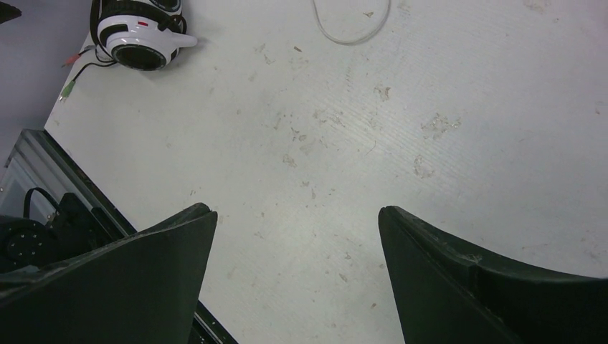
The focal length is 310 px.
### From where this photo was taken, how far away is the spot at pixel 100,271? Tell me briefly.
The camera is 6.8 cm from the spot at pixel 100,271.

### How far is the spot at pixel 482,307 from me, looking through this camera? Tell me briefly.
Depth: 6.6 cm.

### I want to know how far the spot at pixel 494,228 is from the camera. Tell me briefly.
It's about 29.3 cm away.

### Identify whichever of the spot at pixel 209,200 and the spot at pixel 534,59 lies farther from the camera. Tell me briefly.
The spot at pixel 209,200 lies farther out.

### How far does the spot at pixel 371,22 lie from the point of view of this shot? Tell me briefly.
Close to 35.4 cm.

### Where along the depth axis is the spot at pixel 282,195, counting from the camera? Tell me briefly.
Approximately 38.1 cm.

